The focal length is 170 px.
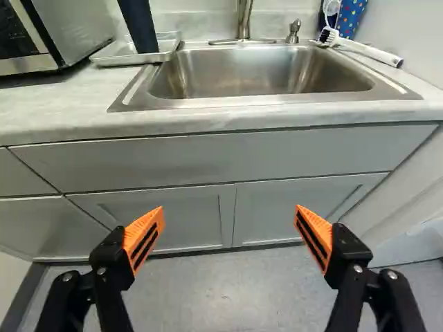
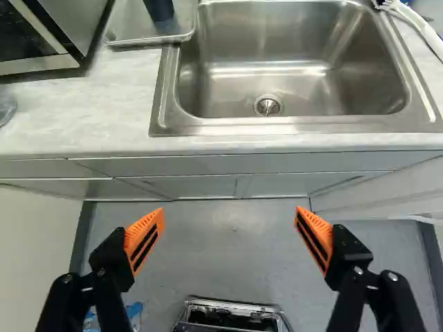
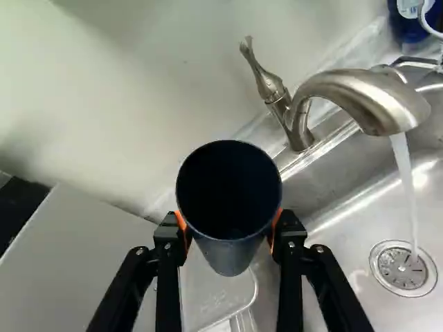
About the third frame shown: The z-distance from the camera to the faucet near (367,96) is 151 millimeters.
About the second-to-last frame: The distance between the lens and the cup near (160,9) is 400 millimeters.
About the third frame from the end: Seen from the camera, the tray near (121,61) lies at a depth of 461 millimeters.
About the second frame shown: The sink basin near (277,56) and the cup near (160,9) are 416 millimeters apart.
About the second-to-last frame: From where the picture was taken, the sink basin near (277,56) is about 618 millimeters away.
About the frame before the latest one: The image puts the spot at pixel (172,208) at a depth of 1138 millimeters.
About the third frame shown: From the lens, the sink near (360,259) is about 390 millimeters away.
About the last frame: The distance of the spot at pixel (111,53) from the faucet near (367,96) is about 418 millimeters.
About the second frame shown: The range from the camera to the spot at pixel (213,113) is 600 millimeters.
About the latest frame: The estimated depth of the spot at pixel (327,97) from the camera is 185 millimeters.
